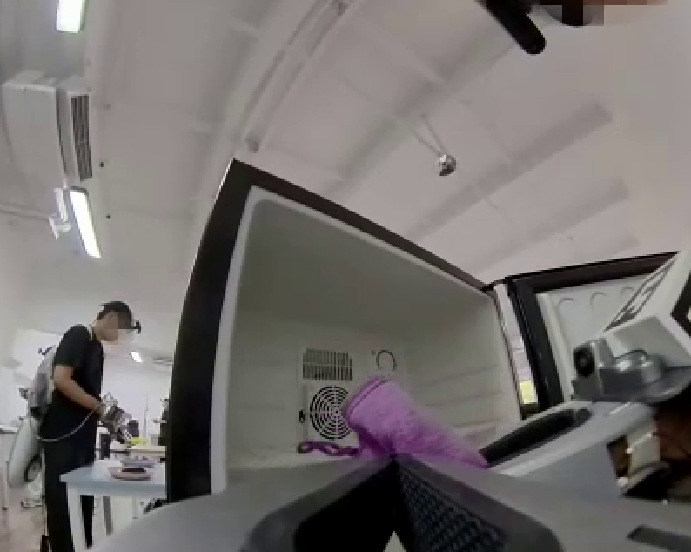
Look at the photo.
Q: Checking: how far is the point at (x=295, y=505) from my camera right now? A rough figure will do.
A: 6 cm
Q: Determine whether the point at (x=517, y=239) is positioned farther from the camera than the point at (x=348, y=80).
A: Yes
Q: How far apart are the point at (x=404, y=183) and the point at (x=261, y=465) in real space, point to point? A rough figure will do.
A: 318 cm
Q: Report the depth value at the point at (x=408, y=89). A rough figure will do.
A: 215 cm
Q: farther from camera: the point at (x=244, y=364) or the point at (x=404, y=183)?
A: The point at (x=404, y=183)
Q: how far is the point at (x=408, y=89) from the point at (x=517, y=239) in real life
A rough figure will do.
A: 267 cm
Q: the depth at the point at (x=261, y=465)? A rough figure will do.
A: 15 cm
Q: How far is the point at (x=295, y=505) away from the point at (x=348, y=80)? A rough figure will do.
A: 273 cm
